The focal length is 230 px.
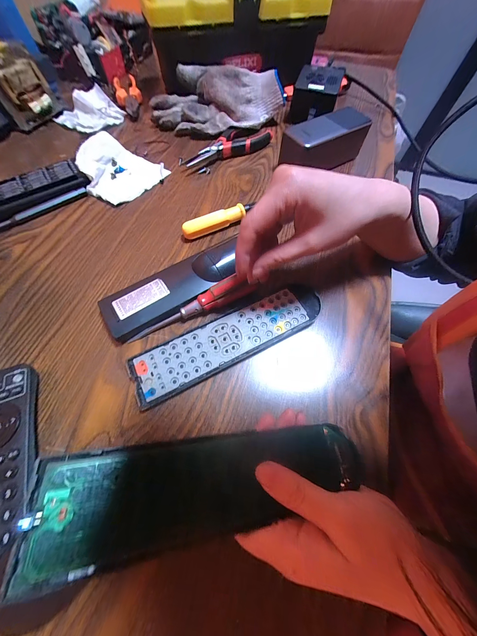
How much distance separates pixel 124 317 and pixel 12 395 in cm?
10.1

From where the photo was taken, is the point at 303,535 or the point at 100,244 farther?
the point at 100,244

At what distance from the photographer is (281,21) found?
0.368 meters

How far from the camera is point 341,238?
0.173 meters

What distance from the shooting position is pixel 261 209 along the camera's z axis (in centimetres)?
15.8

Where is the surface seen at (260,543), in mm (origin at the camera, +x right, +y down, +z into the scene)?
(12, 123, 123)

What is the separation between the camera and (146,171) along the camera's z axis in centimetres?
33.9

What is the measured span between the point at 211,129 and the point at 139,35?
27.4 cm

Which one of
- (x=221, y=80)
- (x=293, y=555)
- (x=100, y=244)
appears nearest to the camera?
(x=293, y=555)

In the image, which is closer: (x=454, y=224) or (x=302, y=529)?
(x=302, y=529)

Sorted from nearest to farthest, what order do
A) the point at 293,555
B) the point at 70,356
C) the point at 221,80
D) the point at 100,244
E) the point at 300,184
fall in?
the point at 293,555 → the point at 300,184 → the point at 70,356 → the point at 100,244 → the point at 221,80

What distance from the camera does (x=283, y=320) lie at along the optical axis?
231 mm

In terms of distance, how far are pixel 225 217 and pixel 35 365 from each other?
252mm

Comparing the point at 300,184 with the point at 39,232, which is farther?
the point at 39,232

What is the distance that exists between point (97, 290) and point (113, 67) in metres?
0.500

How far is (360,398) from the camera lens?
0.204 metres

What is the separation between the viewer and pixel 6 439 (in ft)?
0.539

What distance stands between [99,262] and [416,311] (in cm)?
54.4

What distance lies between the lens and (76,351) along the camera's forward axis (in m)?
0.217

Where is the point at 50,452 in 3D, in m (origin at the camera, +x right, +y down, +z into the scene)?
(-0.147, 0.106, 0.177)

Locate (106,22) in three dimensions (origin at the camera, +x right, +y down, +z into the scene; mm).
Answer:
(-263, -589, 449)

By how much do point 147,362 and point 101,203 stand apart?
0.244 m

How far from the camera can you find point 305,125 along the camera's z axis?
1.025ft
